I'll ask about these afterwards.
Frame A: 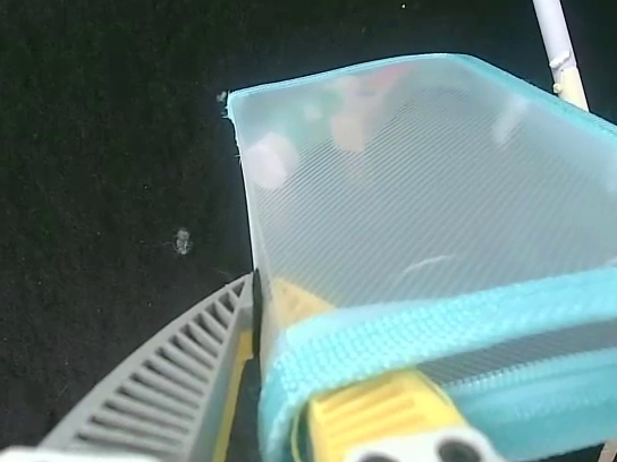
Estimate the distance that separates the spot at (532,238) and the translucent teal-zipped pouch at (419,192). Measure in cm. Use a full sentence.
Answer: A straight line from the spot at (532,238) to the translucent teal-zipped pouch at (419,192) would be 4.0 cm long.
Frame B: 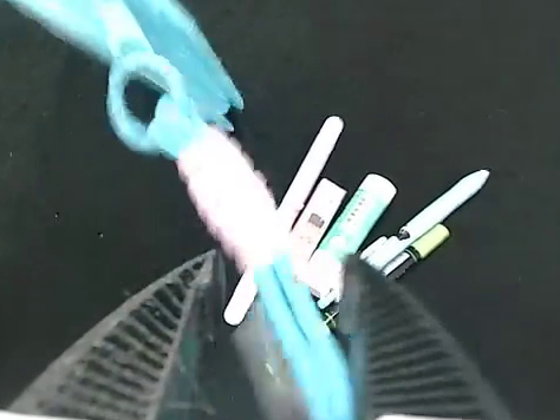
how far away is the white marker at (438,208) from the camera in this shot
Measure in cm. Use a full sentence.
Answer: The white marker at (438,208) appears at a camera distance of 34.3 cm.
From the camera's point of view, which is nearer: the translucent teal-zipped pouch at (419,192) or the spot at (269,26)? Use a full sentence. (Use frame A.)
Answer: Between the translucent teal-zipped pouch at (419,192) and the spot at (269,26), the lens is nearest to the translucent teal-zipped pouch at (419,192).
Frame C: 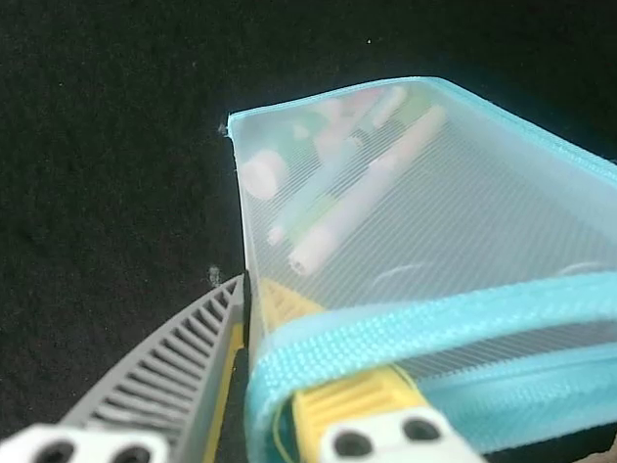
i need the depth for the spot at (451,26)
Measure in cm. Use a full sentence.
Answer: The camera sees the spot at (451,26) at a depth of 27.9 cm.
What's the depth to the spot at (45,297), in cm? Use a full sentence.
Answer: From where the picture was taken, the spot at (45,297) is about 29.9 cm away.
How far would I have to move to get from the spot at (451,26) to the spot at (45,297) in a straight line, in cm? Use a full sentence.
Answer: The segment joining the spot at (451,26) and the spot at (45,297) has a length of 31.8 cm.
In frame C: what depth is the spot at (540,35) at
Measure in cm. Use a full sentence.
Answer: The camera is separated from the spot at (540,35) by 27.8 cm.
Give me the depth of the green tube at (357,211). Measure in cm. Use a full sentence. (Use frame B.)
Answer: The range from the camera to the green tube at (357,211) is 33.5 cm.
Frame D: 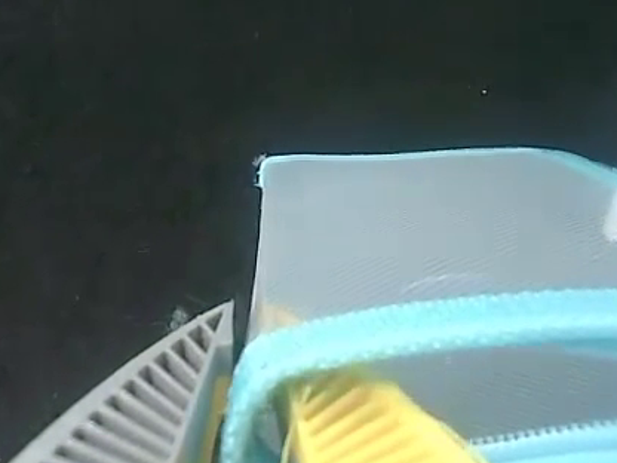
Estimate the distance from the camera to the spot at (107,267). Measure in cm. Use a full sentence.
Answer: The spot at (107,267) appears at a camera distance of 29.4 cm.
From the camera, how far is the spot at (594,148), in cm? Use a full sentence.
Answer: The range from the camera to the spot at (594,148) is 30.4 cm.
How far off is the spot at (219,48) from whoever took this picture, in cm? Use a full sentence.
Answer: Looking through the camera, the spot at (219,48) is about 30.2 cm away.
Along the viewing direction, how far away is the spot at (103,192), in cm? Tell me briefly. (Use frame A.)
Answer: The camera depth at the spot at (103,192) is 28.5 cm.
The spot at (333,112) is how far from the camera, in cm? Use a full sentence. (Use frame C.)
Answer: From where the picture was taken, the spot at (333,112) is about 27.6 cm away.
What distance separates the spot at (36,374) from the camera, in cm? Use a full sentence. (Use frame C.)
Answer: Relative to the camera, the spot at (36,374) sits at a depth of 30.1 cm.
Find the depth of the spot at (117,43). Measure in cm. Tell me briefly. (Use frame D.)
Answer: The depth of the spot at (117,43) is 30.1 cm.
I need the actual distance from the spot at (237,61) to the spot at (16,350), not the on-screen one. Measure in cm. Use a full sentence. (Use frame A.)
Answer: The direct distance between the spot at (237,61) and the spot at (16,350) works out to 20.3 cm.
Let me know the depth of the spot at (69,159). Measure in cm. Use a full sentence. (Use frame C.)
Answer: The spot at (69,159) appears at a camera distance of 29.4 cm.
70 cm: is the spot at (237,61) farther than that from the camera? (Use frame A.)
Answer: No.
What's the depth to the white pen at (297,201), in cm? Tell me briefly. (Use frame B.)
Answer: The white pen at (297,201) sits 33.0 cm from the camera.
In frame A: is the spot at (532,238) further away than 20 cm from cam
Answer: No.
